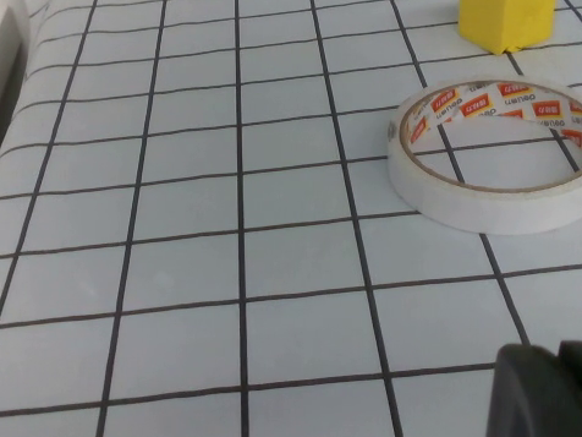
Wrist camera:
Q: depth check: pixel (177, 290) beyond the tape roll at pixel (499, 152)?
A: no
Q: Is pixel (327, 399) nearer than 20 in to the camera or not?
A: yes
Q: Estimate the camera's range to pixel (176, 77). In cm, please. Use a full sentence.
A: The estimated depth of pixel (176, 77) from the camera is 44.6 cm.
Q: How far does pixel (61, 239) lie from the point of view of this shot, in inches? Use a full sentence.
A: The z-distance from the camera to pixel (61, 239) is 13.3 in.
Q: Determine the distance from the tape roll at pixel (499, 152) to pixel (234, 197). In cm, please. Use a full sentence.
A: The Euclidean distance from the tape roll at pixel (499, 152) to pixel (234, 197) measures 12.8 cm.
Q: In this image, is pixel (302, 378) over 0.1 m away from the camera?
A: yes
